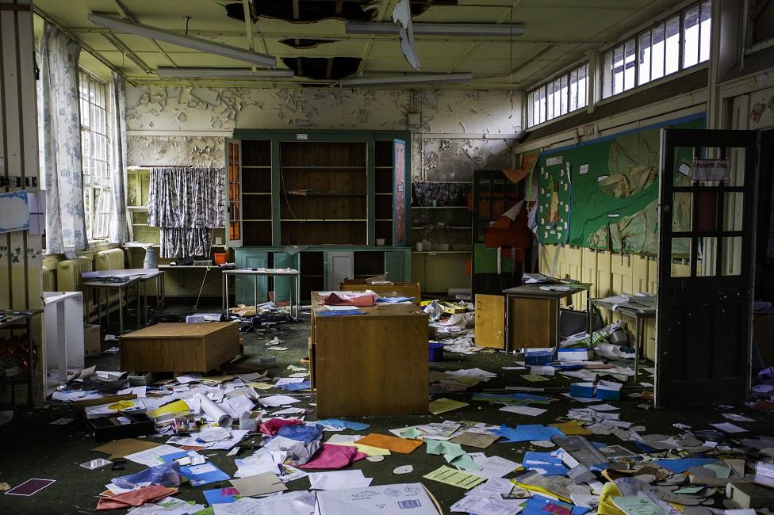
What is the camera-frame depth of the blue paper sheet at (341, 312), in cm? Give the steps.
Edge pixels: (316, 313), (366, 312)
Physical size across the view ≈ 37.0 cm
Apparent size = √((366 − 316)² + (313 − 312)²) = 50 px
Focal length ≈ 630 px
Depth = focal length × physical size ÷ apparent size = 630 × 37.0 ÷ 50 = 466.2 cm
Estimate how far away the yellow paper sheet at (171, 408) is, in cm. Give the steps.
Edge pixels: (147, 413), (188, 405)
Physical size across the view ≈ 31.3 cm
Apparent size = √((188 − 147)² + (413 − 405)²) = 42 px
Depth = focal length × physical size ÷ apparent size = 630 × 31.3 ÷ 42 = 469.5 cm
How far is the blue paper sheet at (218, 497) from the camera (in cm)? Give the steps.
Edge pixels: (205, 498), (237, 493)
Physical size across the view ≈ 16.8 cm
Apparent size = √((237 − 205)² + (498 − 493)²) = 32 px
Depth = focal length × physical size ÷ apparent size = 630 × 16.8 ÷ 32 = 330.8 cm
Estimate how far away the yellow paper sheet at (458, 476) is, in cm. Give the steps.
Edge pixels: (423, 475), (485, 479)
Physical size across the view ≈ 34.4 cm
Apparent size = √((485 − 423)² + (479 − 475)²) = 62 px
Depth = focal length × physical size ÷ apparent size = 630 × 34.4 ÷ 62 = 349.5 cm
